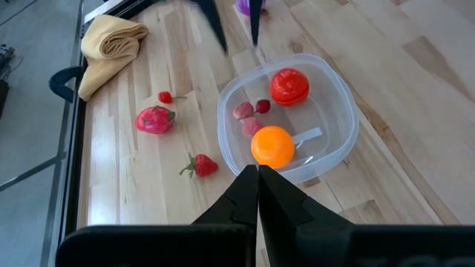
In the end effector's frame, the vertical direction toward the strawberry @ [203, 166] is down.
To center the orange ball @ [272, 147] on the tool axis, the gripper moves 2.9 cm right and 5.5 cm down.
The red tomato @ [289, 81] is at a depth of 30.9 cm.
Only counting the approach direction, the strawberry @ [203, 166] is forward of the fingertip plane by 20.9 cm.
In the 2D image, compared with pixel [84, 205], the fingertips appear higher.
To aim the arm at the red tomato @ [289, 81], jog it 5.4 cm right and 1.5 cm up.
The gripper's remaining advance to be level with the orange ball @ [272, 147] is 16.6 cm.
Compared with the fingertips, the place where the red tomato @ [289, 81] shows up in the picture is higher.
